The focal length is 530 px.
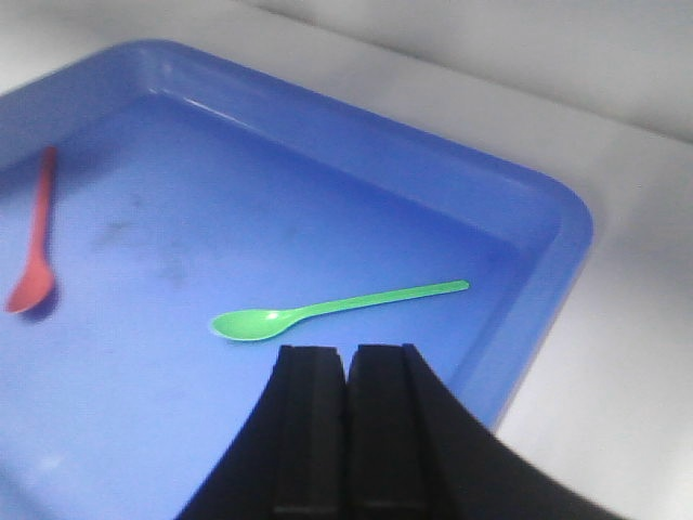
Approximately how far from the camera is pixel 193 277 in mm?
254

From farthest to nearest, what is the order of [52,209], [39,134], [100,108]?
[100,108]
[39,134]
[52,209]

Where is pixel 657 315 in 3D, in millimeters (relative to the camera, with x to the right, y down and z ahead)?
(141, 33, 243)

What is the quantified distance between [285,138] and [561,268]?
184mm

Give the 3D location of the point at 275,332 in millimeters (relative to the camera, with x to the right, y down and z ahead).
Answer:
(-29, 38, 227)

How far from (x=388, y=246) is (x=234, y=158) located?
116mm

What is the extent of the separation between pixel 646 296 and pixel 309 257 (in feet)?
0.524

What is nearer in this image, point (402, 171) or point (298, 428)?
point (298, 428)

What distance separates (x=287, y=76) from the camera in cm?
40.7

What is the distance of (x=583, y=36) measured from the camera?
354 mm

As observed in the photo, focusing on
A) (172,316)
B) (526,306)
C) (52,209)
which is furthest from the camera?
(52,209)

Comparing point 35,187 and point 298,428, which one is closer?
point 298,428

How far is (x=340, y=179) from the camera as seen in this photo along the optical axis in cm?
31.0

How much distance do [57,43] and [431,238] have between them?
370mm

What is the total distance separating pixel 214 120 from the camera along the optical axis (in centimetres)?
35.3

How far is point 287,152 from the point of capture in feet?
1.080

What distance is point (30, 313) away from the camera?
24.0cm

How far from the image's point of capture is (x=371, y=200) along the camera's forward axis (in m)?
0.296

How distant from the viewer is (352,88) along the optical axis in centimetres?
39.5

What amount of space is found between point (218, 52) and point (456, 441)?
421 mm

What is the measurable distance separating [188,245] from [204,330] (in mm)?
56

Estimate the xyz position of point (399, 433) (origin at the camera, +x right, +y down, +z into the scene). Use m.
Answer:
(0.009, 0.031, 0.086)
